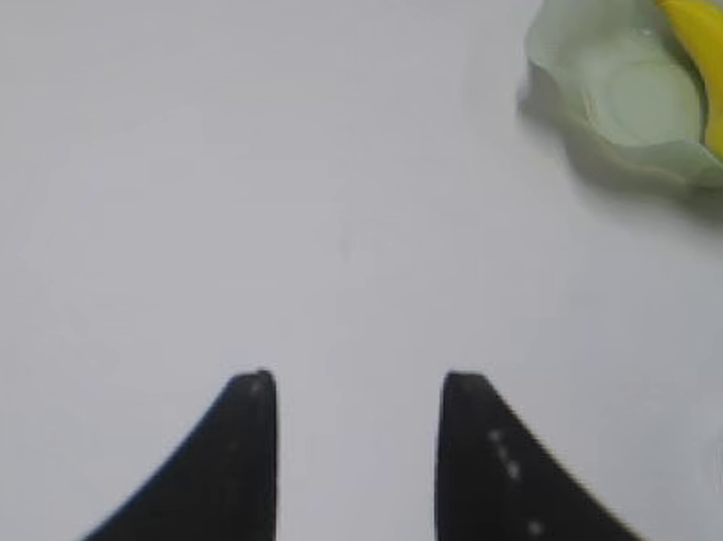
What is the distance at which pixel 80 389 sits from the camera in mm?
388

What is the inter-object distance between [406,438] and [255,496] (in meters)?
0.296

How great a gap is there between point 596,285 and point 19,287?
11.04 inches

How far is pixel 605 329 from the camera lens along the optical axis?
0.437m

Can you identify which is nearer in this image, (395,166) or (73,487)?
(73,487)

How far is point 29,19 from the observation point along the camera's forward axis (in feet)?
1.784

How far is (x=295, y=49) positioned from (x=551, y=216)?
0.634 feet

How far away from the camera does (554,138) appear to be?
0.519 metres

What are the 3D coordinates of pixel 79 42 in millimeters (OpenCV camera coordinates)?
(-173, -139, 534)

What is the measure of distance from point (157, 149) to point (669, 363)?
0.283 metres

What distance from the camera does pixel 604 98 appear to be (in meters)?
0.546

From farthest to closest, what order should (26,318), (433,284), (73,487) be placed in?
(433,284), (26,318), (73,487)

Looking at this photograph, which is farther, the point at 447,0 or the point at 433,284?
the point at 447,0

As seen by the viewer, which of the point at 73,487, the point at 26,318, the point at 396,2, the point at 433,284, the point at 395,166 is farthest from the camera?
the point at 396,2

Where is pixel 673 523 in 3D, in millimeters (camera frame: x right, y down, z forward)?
(127, 102, 380)

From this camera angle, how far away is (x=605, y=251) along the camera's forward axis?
1.535 feet

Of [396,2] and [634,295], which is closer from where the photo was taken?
[634,295]

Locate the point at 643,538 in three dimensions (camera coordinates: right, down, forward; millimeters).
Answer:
(113, 107, 375)

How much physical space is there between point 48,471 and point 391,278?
17.8 centimetres

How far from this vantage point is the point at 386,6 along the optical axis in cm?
58.9

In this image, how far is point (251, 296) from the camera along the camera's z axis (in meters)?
0.428

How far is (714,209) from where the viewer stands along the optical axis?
0.496 m

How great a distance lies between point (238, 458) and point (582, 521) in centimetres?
3.4
